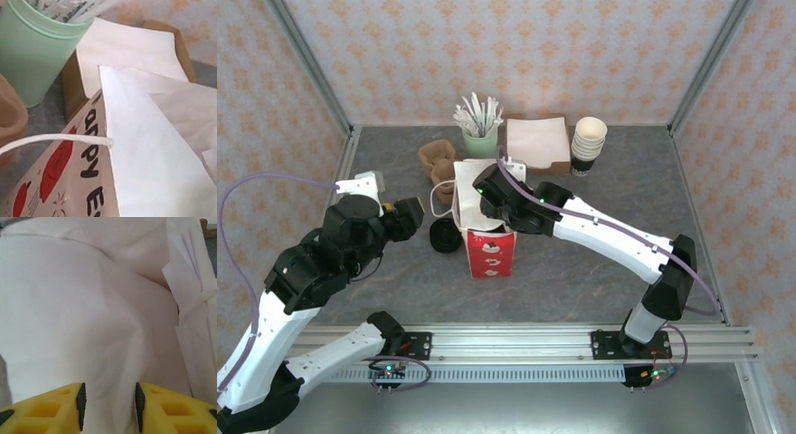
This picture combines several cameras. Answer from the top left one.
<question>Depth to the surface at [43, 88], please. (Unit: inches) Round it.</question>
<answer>I'd estimate 22 in.</answer>
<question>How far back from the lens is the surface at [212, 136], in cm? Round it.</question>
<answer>Somewhere near 36 cm.</answer>
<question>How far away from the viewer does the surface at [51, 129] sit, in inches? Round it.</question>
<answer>The depth is 23 in.</answer>
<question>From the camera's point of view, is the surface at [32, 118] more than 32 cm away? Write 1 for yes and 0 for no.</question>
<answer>1</answer>
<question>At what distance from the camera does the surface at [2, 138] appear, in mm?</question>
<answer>Approximately 392 mm.</answer>
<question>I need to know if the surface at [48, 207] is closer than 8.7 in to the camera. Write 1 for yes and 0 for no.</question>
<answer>0</answer>
